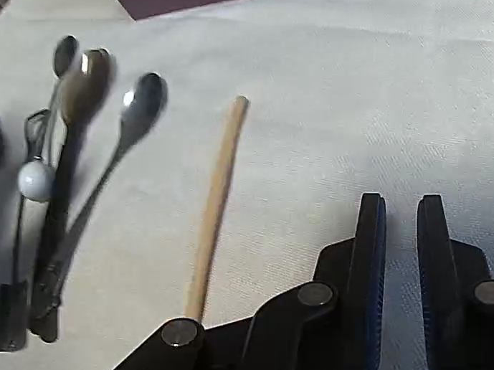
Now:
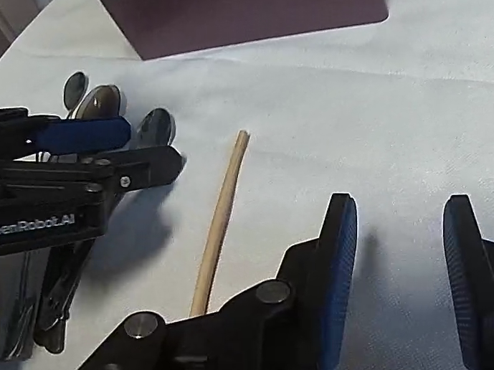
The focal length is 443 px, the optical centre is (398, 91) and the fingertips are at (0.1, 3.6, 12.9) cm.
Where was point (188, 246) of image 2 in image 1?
[183, 227]
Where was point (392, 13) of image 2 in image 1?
out of view
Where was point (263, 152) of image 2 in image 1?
[263, 120]
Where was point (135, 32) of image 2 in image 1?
out of view
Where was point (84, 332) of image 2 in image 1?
[79, 321]
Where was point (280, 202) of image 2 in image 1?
[283, 177]
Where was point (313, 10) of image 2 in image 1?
out of view
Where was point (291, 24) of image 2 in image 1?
out of view
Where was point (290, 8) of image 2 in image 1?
out of view
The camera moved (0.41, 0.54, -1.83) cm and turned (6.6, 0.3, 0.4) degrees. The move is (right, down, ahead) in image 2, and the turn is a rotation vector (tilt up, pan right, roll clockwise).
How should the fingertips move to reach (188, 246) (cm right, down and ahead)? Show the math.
Match in image 1: (183, 227)
Lens distortion: too large to triangulate
Depth by eye: about 16.6 cm
Right of the camera: about -9.0 cm
Down from the camera: about 6.6 cm
From the fingertips = (right, down, depth) - fingertips = (-9.0, 6.6, 16.6) - (0.1, 3.6, 12.9) = (-9.1, 3.0, 3.7) cm
Is that point where the fingertips would close? no
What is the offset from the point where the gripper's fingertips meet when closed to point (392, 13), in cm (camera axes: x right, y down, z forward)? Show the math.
Match in image 1: out of view, so can't triangulate
Depth by eye: about 24.9 cm
Right of the camera = (x - centre x) * depth / focal length = (392 - 398) * 24.9 / 443 = -0.3 cm
Down from the camera = (y - centre y) * depth / focal length = (13 - 91) * 24.9 / 443 = -4.4 cm
From the fingertips = (right, down, depth) - fingertips = (-0.3, -4.4, 24.9) - (0.1, 3.6, 12.9) = (-0.4, -8.0, 12.0) cm
Is that point where the fingertips would close? no
